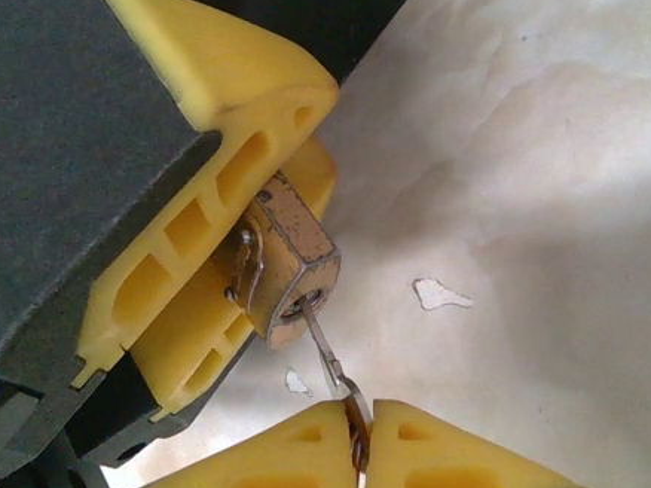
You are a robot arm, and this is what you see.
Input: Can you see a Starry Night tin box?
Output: No
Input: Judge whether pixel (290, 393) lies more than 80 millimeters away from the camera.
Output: Yes
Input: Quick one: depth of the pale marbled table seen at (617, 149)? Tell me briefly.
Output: Roughly 104 millimeters.
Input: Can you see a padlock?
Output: Yes
